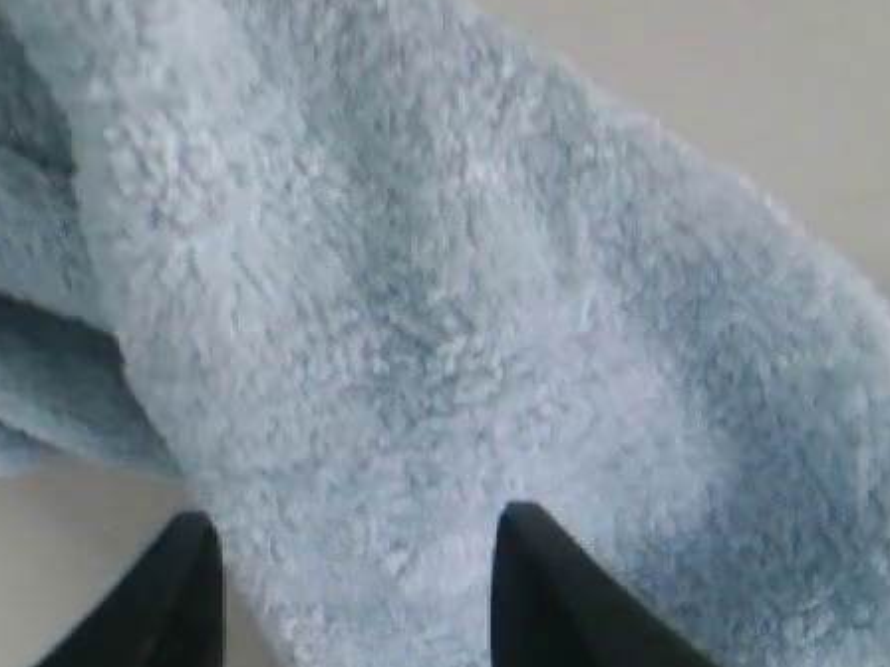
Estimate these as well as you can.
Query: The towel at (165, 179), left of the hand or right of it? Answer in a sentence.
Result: Horizontally, the towel at (165, 179) is offset from the gripper to the left.
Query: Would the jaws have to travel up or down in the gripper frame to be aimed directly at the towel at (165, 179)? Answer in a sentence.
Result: In the end effector's frame, the vertical direction toward the towel at (165, 179) is up.
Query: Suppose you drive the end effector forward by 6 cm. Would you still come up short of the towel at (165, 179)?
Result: No.
